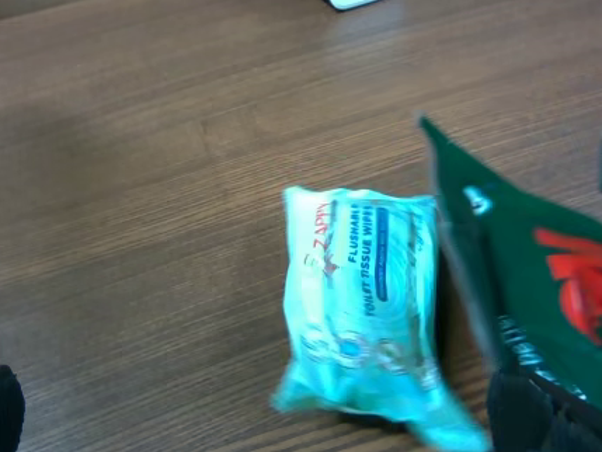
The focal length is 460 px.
Operator: Could you tell me how far apart pixel (340, 329) and pixel (105, 152) really are?
Robot: 8.6 inches
Operator: Could you tell me how far apart pixel (292, 218) and pixel (129, 21) really are?
Robot: 13.3 inches
Operator: Could you tell me how far apart pixel (380, 330) and pixel (194, 159) really are?
Robot: 7.0 inches
Operator: Depth estimate for pixel (340, 329), please.
Robot: 7.2 inches
Operator: Is pixel (194, 159) located more distant from the camera compared to pixel (380, 330)? Return a boolean.
Robot: true
Operator: Depth comparison between pixel (129, 21) and pixel (125, 388): which is farther?
Robot: pixel (129, 21)
